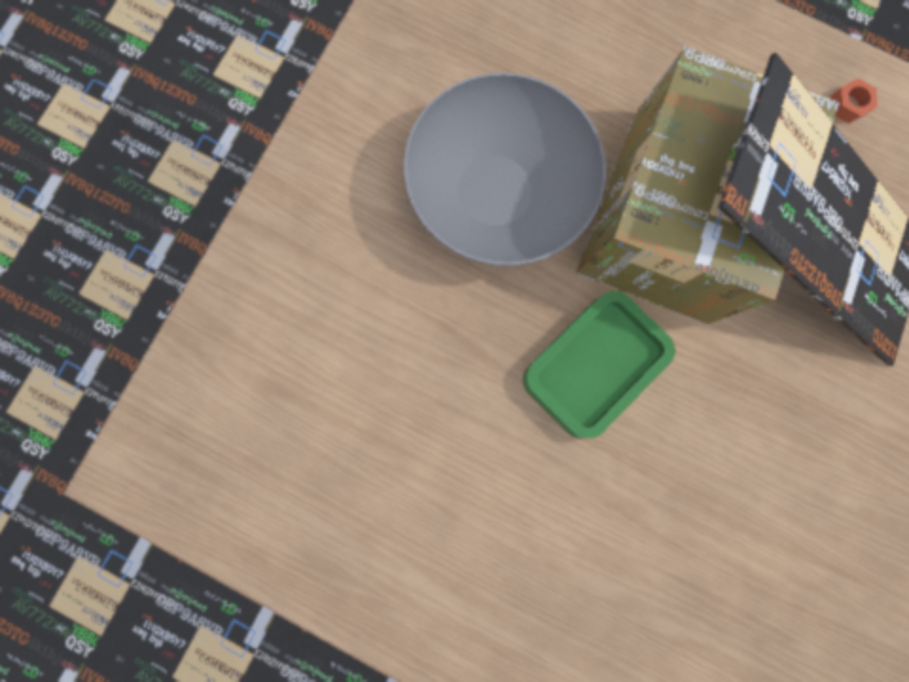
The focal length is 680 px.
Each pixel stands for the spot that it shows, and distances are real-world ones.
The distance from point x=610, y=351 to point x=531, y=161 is 14.9cm.
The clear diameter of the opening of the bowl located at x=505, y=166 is 13.2cm.
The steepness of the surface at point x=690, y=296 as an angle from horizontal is 90°.
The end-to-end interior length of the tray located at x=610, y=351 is 8.0cm.
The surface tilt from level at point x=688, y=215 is 0°.
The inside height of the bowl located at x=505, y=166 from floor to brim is 4.3cm.
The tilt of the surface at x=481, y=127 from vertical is 54°.
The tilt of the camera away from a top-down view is 10°.
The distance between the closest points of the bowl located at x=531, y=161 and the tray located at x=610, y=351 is 4.6cm.
